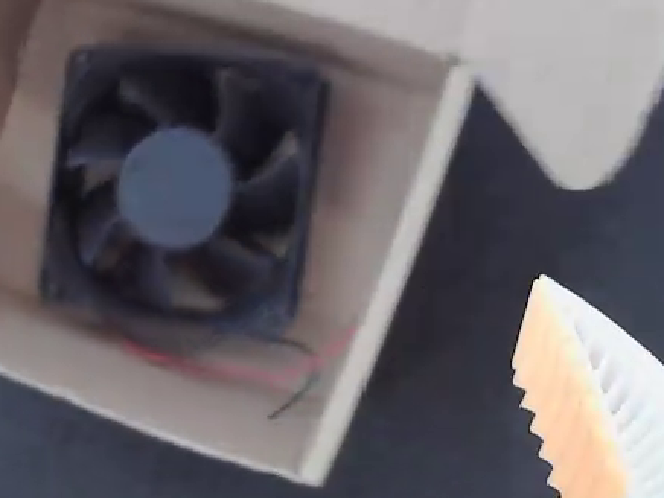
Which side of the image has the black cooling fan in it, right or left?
left

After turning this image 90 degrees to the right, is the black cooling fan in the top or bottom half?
top

